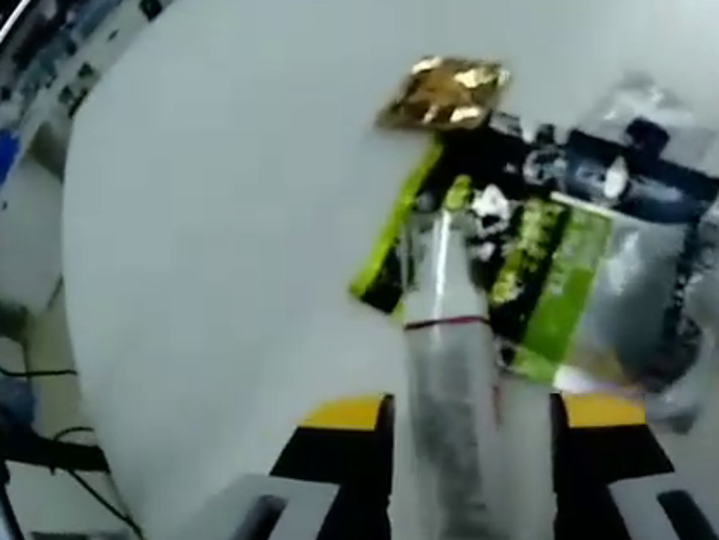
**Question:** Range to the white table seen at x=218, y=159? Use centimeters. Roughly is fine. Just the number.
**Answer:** 24

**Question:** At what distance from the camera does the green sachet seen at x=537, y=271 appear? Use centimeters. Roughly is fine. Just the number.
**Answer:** 13

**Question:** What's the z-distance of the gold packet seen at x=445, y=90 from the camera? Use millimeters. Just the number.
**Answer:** 181

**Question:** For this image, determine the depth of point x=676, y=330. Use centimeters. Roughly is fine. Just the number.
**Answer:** 10

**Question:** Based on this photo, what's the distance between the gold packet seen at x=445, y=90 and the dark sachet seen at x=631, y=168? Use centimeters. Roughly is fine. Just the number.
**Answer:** 11

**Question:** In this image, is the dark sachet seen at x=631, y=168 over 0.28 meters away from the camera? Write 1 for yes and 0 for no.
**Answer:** 0

